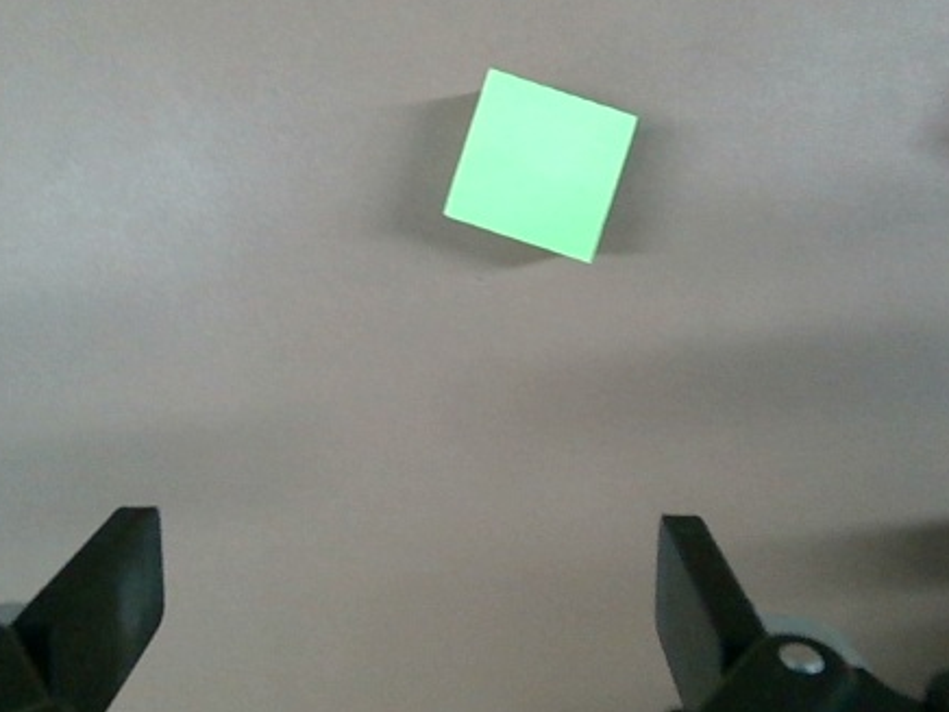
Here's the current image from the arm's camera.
finger alignment to the green block (cm; positive means left and down) ... -4.0, -7.7
remaining gripper advance to the green block (cm) ... 17.2
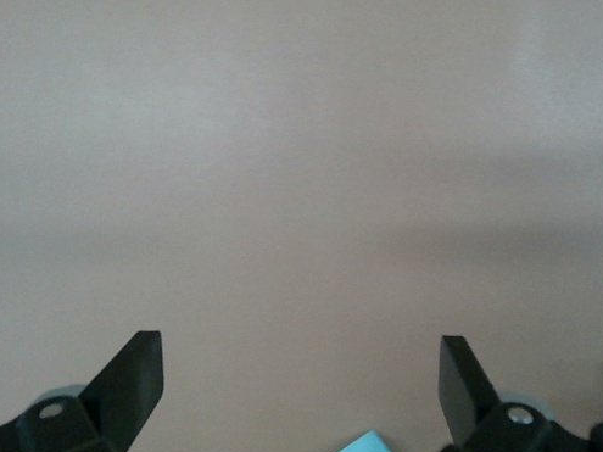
finger alignment to the light blue block located at <358, 450> (cm; use signs: + is left and down) ... -4.0, +27.2
remaining gripper advance to the light blue block located at <358, 450> (cm) ... 34.1
